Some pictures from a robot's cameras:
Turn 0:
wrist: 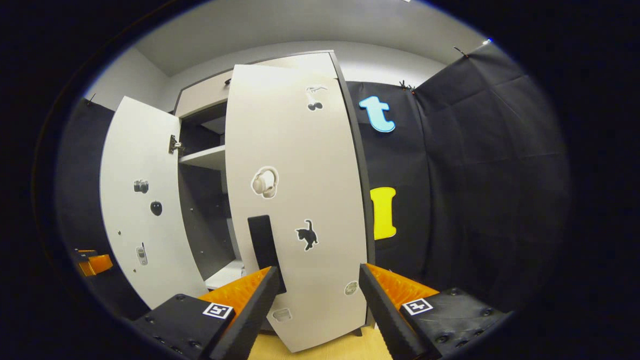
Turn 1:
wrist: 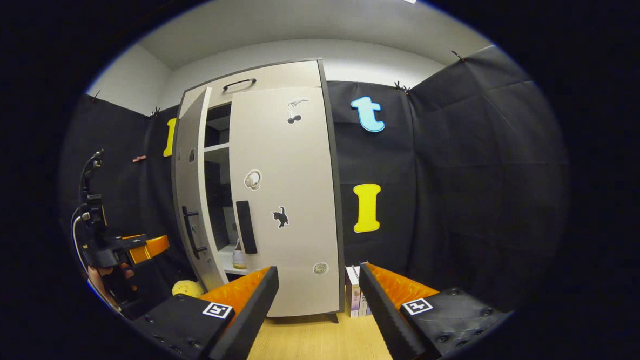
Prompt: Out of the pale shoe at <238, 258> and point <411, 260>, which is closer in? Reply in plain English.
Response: Between the pale shoe at <238, 258> and point <411, 260>, the one closer to the camera is the pale shoe at <238, 258>.

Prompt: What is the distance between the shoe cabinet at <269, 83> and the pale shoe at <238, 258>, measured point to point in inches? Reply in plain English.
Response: A string stretched from the shoe cabinet at <269, 83> to the pale shoe at <238, 258> would measure 26.5 inches.

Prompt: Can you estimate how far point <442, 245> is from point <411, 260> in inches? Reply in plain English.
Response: A string stretched from point <411, 260> to point <442, 245> would measure 13.7 inches.

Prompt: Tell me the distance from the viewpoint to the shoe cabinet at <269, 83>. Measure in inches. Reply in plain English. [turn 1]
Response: Measured from the camera, the shoe cabinet at <269, 83> is 17.7 inches away.

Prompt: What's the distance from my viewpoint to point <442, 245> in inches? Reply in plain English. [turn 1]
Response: As far as I can tell, point <442, 245> is 30.1 inches from the camera.

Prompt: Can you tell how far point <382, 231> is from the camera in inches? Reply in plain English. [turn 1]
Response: Seen from the camera, point <382, 231> lies at a depth of 40.2 inches.

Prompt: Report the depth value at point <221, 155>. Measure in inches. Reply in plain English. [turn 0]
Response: Looking through the camera, point <221, 155> is about 17.9 inches away.

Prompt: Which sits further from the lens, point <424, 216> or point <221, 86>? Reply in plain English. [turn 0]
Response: Between point <221, 86> and point <424, 216>, the one lying at greater depth is point <424, 216>.

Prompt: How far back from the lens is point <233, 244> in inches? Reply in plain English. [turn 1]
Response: Looking through the camera, point <233, 244> is about 28.3 inches away.

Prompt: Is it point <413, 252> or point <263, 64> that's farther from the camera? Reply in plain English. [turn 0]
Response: When point <413, 252> and point <263, 64> are compared by camera distance, the farther is point <413, 252>.

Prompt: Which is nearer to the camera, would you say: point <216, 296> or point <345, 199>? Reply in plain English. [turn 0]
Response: From the camera's viewpoint, the closer of point <216, 296> and point <345, 199> is point <216, 296>.

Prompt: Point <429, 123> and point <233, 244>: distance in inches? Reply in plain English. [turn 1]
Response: The actual distance between point <429, 123> and point <233, 244> is close to 54.2 inches.

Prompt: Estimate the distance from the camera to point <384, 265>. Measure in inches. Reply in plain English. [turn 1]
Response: The distance from the camera to point <384, 265> is 40.2 inches.

